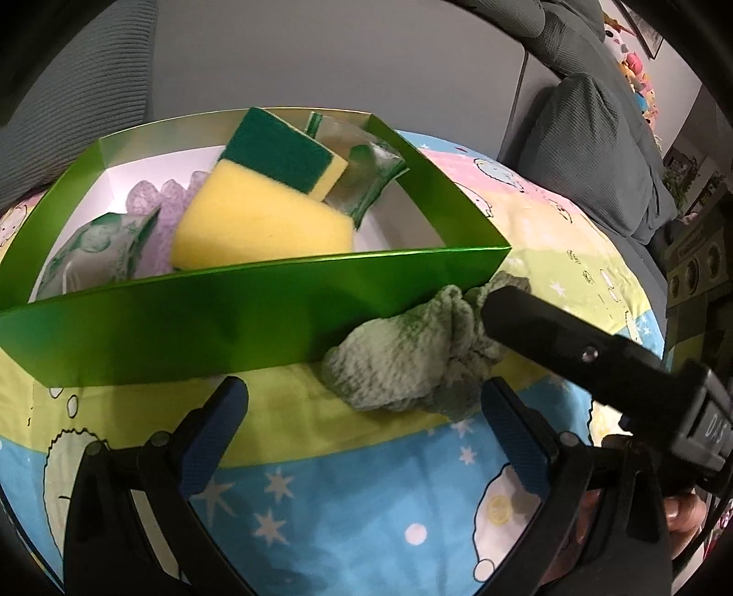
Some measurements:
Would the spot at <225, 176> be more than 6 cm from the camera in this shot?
yes
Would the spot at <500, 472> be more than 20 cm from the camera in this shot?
no
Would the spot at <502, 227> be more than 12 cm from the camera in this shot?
yes
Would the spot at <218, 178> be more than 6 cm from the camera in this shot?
yes
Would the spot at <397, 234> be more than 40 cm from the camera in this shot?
no
